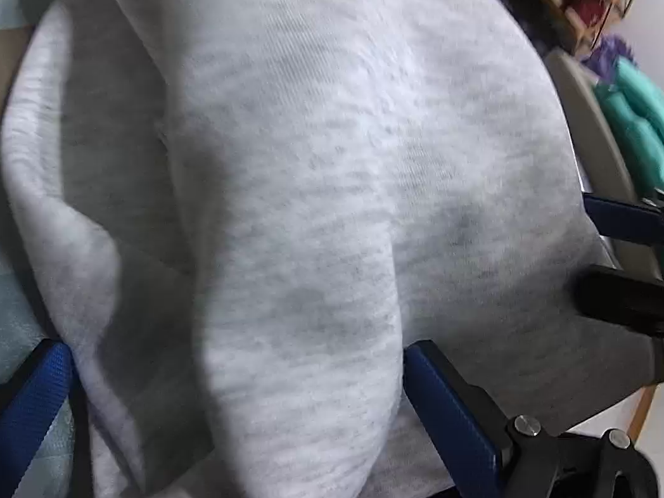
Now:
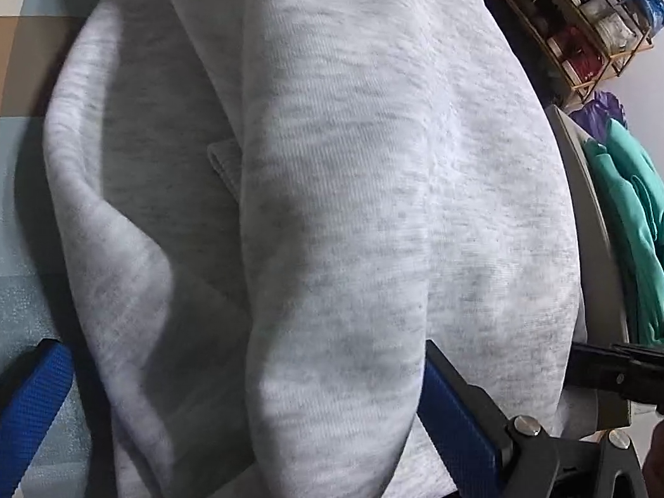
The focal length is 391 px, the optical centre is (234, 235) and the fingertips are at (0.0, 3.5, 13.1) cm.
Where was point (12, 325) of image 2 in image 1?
out of view
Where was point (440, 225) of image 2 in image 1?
[404, 166]
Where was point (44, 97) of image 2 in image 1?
[4, 106]
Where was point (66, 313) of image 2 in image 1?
[41, 309]
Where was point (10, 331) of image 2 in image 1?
out of view
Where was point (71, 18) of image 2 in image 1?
[30, 27]
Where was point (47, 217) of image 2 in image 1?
[9, 219]
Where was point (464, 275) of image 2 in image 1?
[445, 217]
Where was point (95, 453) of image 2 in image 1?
[78, 443]
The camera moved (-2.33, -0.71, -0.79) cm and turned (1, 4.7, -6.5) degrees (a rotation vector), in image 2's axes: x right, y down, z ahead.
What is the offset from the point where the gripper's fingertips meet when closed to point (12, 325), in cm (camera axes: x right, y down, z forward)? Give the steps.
In image 1: out of view, so can't triangulate
Depth by eye: about 11.7 cm
Right of the camera: about -7.7 cm
Down from the camera: about 3.1 cm
From the fingertips = (right, down, depth) - fingertips = (-7.7, 3.1, 11.7) - (0.0, 3.5, 13.1) = (-7.7, -0.4, -1.4) cm
Between the fingers? no
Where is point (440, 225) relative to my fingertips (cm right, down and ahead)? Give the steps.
In image 1: (404, 166)
Lens distortion: too large to triangulate
Depth by eye: about 11.5 cm
Right of the camera: about 6.7 cm
Down from the camera: about -0.3 cm
From the fingertips = (right, down, depth) - fingertips = (6.7, -0.3, 11.5) - (0.0, 3.5, 13.1) = (6.7, -3.8, -1.6) cm
Between the fingers? no
